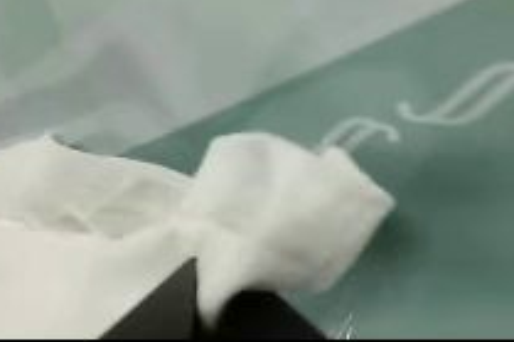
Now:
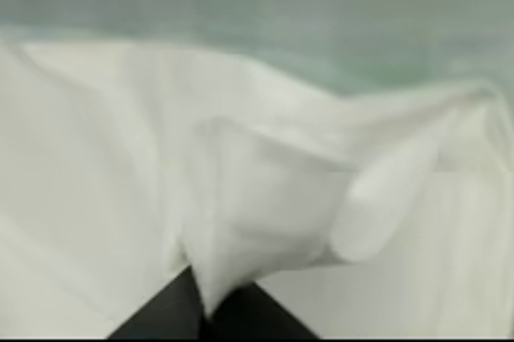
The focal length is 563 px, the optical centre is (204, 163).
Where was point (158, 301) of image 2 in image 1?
on the gripper
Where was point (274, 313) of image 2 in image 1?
on the gripper
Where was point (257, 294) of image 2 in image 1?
on the gripper
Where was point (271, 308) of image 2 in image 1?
on the gripper
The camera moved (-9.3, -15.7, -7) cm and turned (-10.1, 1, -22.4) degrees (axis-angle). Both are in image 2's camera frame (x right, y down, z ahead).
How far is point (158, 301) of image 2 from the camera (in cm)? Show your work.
In image 1: it moves with the camera, so can't triangulate
Depth ≈ 15.3 cm
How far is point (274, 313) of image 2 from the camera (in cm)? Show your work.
In image 1: it moves with the camera, so can't triangulate
Depth ≈ 14.6 cm
